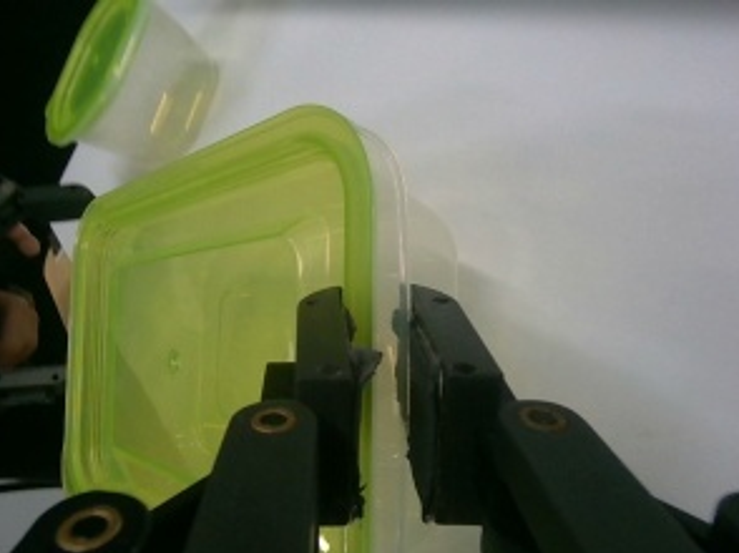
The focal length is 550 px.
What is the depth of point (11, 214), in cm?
27.6
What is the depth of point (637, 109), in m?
0.137
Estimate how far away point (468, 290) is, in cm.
15.8
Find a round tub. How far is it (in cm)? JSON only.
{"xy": [121, 76], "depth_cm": 26.7}
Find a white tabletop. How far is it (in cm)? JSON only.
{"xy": [677, 189], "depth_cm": 12.5}
